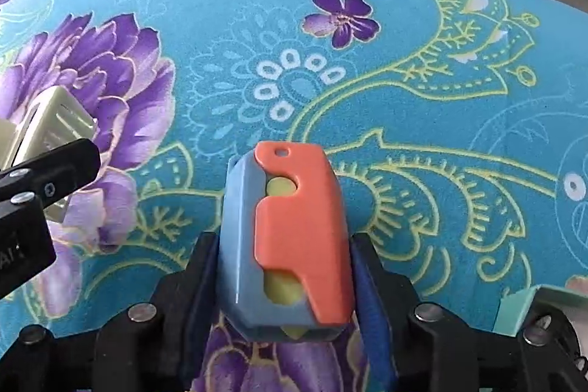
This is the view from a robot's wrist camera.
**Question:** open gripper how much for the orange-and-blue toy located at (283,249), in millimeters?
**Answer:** 40 mm

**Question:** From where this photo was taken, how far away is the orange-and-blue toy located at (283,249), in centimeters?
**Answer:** 10.8 cm

